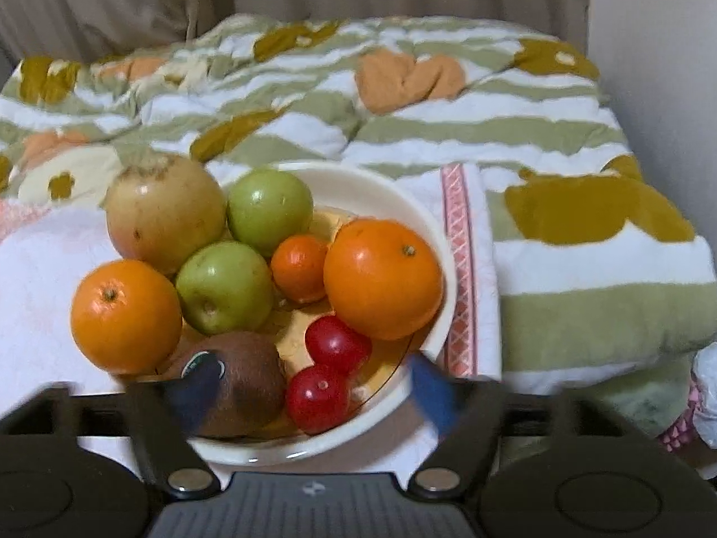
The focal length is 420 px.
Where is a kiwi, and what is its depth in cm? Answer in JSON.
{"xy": [251, 385], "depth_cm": 17.8}
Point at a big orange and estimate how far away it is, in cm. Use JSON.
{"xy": [383, 274], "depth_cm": 18.3}
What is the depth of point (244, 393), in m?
0.176
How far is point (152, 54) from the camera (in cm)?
117.7
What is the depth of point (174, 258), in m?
0.228
